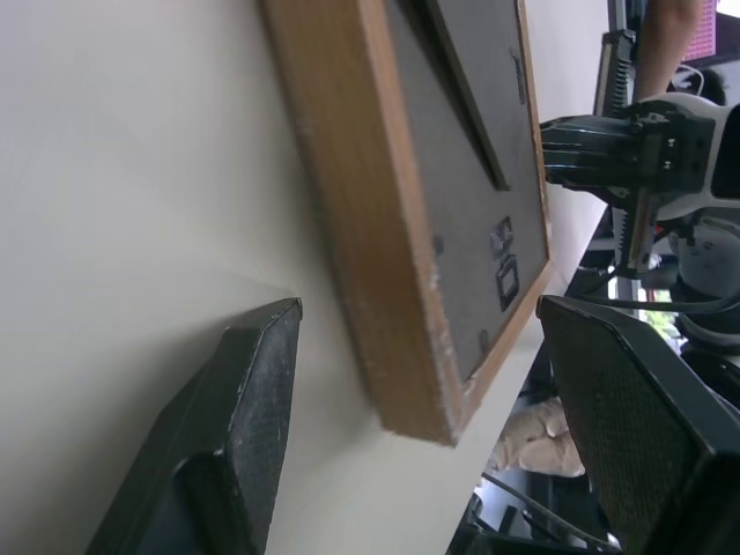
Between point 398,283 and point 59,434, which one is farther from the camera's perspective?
point 398,283

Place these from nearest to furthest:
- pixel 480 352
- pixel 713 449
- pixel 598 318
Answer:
pixel 713 449, pixel 598 318, pixel 480 352

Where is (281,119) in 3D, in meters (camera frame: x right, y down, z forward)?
(-0.019, -0.034, 0.097)

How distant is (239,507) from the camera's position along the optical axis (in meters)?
0.061

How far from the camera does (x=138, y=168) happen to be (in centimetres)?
7.7

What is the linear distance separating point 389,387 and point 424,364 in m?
0.015

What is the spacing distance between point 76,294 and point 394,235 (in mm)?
58

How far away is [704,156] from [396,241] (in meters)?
0.202

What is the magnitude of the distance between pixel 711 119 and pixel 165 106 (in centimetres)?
24.1

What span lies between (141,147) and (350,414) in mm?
82

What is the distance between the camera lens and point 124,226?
0.076 metres

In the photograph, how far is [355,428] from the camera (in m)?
0.125

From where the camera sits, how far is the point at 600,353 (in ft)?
0.246

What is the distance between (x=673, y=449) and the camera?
5.9cm

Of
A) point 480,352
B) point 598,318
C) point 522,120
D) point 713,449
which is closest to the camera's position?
point 713,449

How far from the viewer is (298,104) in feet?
0.315

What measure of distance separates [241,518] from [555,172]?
0.728 ft

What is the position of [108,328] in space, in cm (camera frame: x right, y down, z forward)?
(-4.3, 0.8, 7.4)

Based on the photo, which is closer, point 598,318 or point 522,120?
point 598,318

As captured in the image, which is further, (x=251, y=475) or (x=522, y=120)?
(x=522, y=120)

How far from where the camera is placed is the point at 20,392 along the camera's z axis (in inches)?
2.58

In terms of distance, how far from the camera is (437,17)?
0.115 m

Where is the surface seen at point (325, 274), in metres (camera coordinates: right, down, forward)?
(-0.011, -0.001, 0.112)
